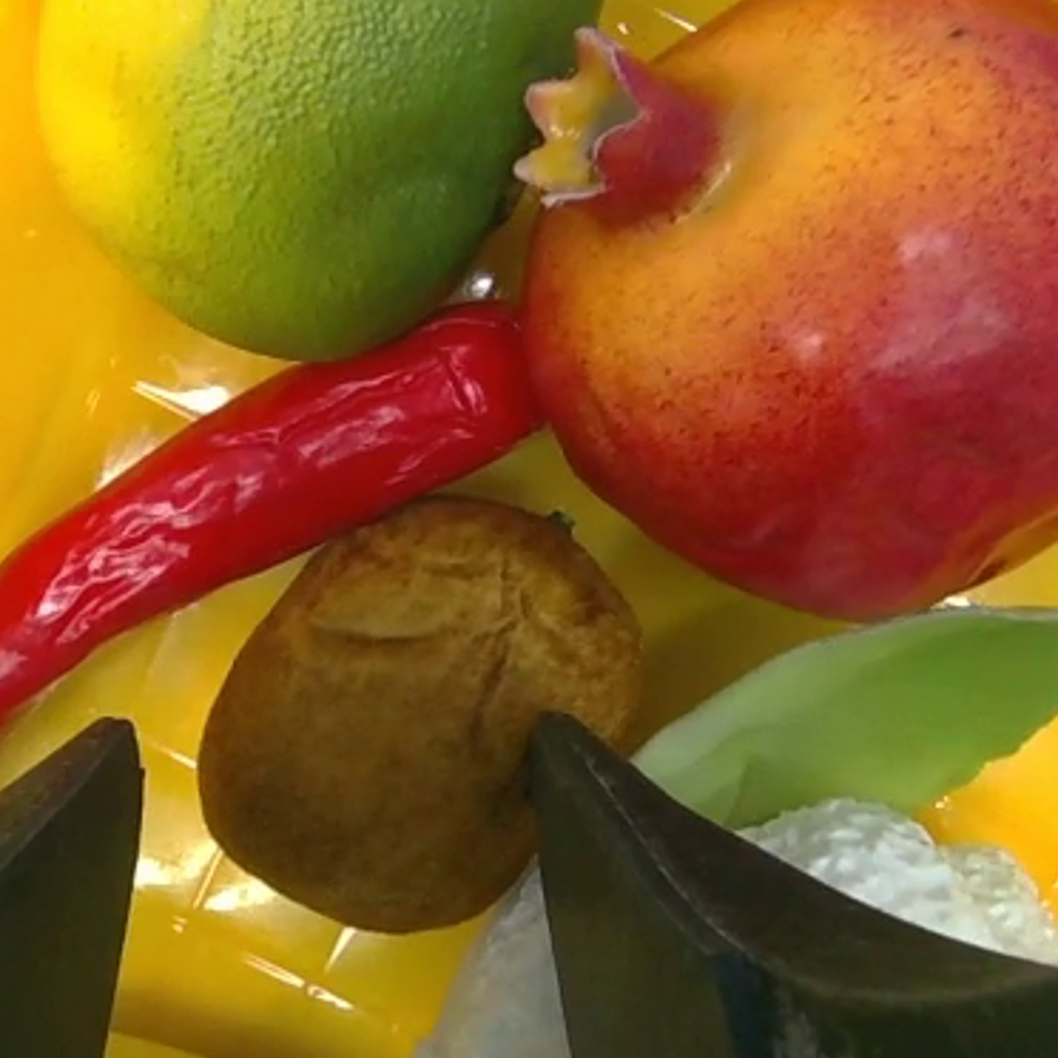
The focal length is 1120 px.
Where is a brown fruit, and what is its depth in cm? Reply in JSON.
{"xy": [379, 706], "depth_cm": 14.7}
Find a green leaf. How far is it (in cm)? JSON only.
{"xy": [891, 712], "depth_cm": 14.7}
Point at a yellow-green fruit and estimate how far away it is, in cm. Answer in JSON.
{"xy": [285, 120], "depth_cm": 11.3}
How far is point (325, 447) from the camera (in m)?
0.154
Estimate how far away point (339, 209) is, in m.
0.119
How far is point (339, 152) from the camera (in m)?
0.115
